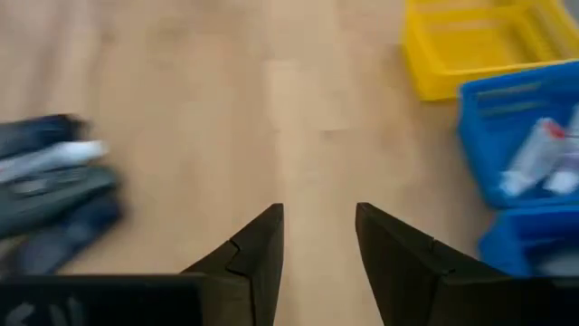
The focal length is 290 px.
[request] If horizontal pixel positions are counted from the image's right edge, is the white tube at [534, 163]'s value smaller or larger than the gripper's?
[reply] Smaller.
[request] To nudge the white tube with the gripper, which way should the gripper head, left or right, from the camera's view?
[reply] Right.
